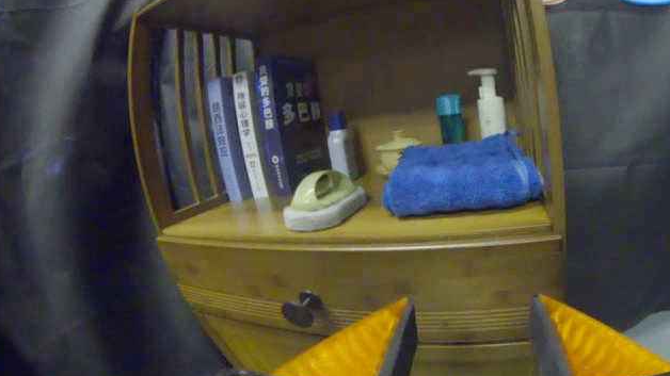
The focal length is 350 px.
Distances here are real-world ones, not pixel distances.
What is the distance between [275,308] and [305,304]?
0.249 feet

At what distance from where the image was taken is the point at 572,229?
24.72 inches

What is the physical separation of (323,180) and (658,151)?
68.4 centimetres

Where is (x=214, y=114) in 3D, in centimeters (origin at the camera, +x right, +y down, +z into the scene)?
(-23.5, -14.6, 61.7)

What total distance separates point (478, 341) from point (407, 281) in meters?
0.115

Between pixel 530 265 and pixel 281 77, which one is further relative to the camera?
pixel 281 77

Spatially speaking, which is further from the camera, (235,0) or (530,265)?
(235,0)

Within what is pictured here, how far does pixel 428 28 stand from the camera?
0.587m

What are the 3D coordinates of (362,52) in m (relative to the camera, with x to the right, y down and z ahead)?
(0.037, -0.306, 0.654)

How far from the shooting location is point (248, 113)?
60.4 centimetres

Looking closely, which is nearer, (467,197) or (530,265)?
(530,265)

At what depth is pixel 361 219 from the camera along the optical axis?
1.316ft

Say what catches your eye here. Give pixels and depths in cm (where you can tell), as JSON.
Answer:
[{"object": "countertop", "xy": [423, 225], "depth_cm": 34.2}, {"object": "folded blue towel", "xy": [462, 176], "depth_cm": 33.9}, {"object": "dark round knob", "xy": [304, 309], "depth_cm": 35.4}, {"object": "little jar", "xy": [398, 149]}, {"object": "wooden cabinet", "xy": [380, 275], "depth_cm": 33.5}]

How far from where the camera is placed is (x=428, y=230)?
0.327 metres

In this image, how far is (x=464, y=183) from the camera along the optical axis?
334mm

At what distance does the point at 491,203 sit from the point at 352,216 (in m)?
0.165

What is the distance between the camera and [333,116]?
0.624m

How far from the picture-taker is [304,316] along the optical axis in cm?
35.7
